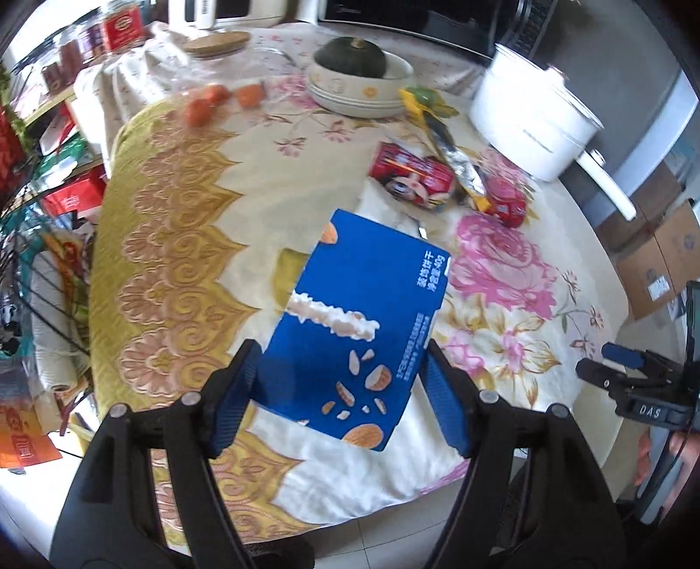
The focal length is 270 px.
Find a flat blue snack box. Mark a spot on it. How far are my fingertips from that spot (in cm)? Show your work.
Where the fingertips would meet: pixel (337, 346), depth ≈ 13.1 cm
Flat blue snack box: pixel (363, 324), depth ≈ 10.2 cm
Forward = object depth - fingertip depth = 10.2 - 13.1 = -2.9 cm
Right of the fingertips ≈ 1.0 cm
Down from the fingertips ≈ -1.6 cm
Total distance = √(forward² + right² + down²) = √((-2.9)² + 1.0² + (-1.6)²) = 3.5 cm
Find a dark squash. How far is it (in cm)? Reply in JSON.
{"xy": [351, 58], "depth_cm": 26.5}
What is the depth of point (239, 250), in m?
0.223
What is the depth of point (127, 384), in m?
0.153
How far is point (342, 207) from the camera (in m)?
0.261
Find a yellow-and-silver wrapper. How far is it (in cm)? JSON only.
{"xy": [455, 153], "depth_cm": 24.8}
